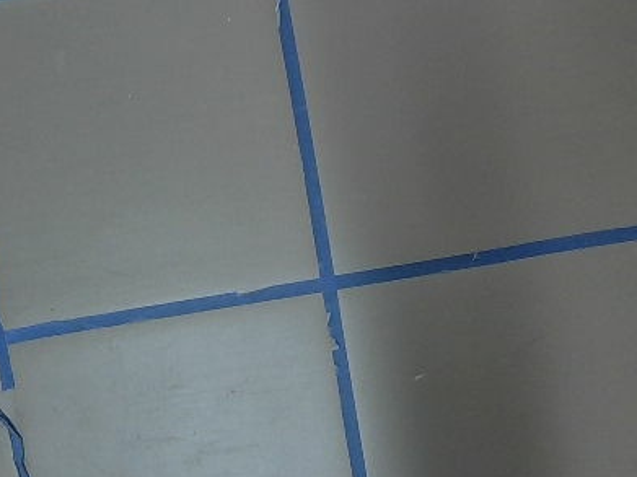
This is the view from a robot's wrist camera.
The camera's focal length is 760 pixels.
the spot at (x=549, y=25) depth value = 0.516 meters.
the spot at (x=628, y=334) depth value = 0.520 meters.
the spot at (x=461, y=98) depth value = 0.518 meters.
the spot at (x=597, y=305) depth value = 0.520 meters.
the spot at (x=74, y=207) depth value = 0.525 meters.
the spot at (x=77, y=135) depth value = 0.523 meters.
